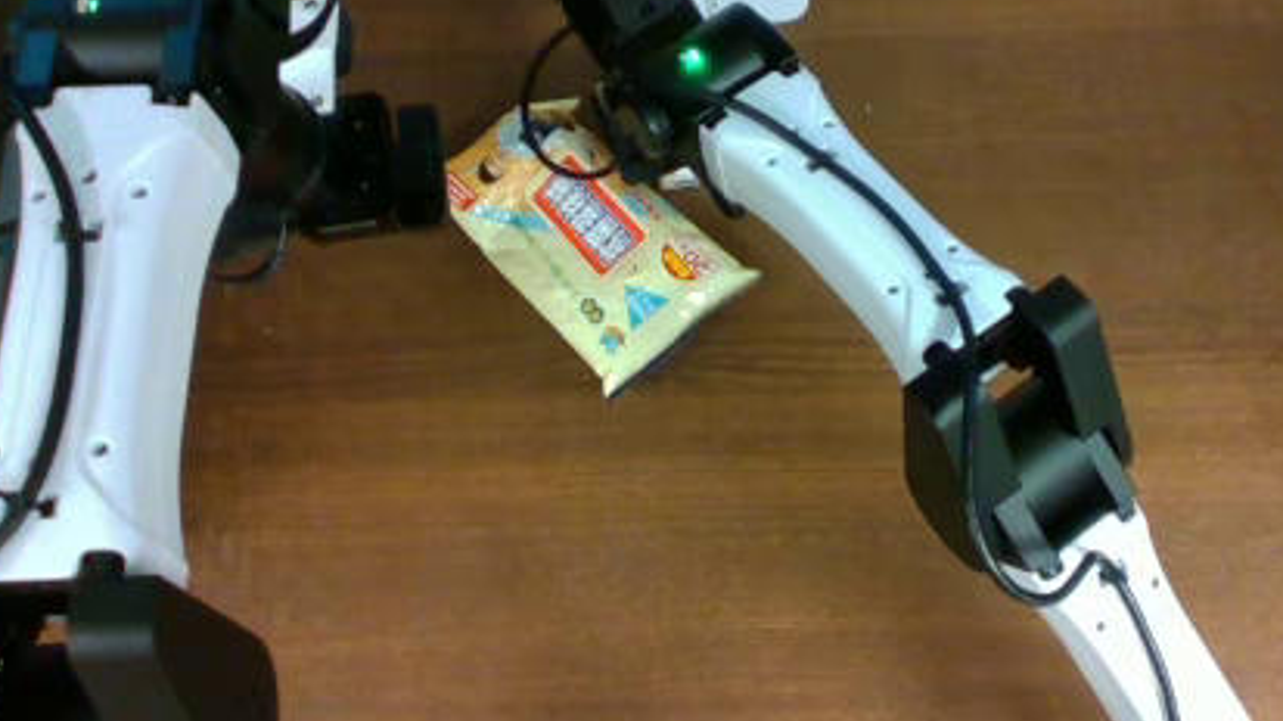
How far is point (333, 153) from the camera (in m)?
0.68
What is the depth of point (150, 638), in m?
0.42
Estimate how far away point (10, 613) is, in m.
0.47
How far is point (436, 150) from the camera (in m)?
0.72
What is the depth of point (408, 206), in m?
0.71
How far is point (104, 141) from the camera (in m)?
0.49
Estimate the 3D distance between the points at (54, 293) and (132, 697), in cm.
13.6
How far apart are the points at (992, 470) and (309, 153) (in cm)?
33.9
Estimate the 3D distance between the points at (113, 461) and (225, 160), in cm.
13.1
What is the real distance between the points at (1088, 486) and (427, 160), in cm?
36.1
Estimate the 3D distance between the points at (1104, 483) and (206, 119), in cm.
41.1
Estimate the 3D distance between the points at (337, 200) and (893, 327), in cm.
27.9
